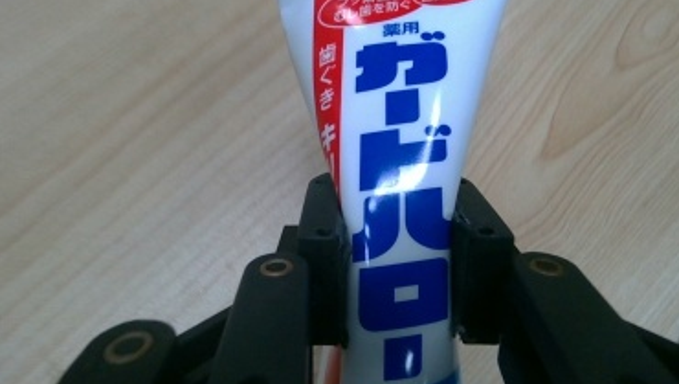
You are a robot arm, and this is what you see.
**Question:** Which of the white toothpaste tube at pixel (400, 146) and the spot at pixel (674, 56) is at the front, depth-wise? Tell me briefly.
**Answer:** Closer: the white toothpaste tube at pixel (400, 146)

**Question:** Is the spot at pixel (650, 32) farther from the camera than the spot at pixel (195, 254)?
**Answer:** Yes

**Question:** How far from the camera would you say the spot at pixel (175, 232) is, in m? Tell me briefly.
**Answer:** 0.153 meters, roughly.

